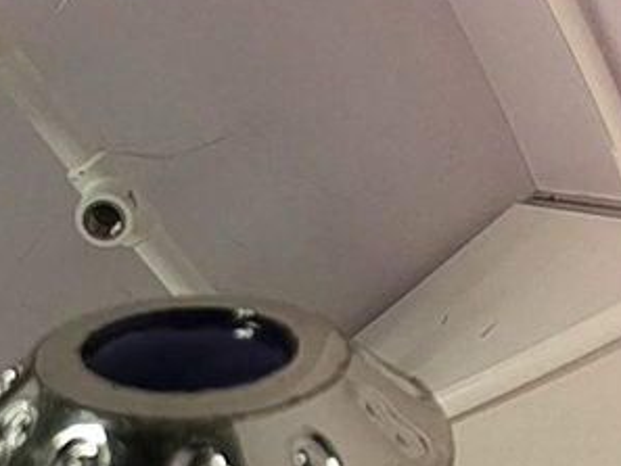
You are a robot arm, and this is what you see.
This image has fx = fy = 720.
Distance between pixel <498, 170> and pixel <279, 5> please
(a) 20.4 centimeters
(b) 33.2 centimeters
b
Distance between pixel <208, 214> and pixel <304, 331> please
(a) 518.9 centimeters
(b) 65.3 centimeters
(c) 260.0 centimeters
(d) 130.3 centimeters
b
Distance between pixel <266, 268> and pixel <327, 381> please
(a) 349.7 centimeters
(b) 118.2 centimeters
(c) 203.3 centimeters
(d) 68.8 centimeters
d
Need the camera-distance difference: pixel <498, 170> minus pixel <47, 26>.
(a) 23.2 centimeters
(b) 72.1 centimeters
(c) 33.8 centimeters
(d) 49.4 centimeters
a
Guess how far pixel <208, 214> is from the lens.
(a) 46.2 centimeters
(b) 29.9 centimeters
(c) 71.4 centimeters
c
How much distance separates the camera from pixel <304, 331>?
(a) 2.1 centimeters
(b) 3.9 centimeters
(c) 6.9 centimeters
c
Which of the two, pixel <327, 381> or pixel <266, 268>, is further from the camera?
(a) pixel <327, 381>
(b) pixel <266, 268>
b
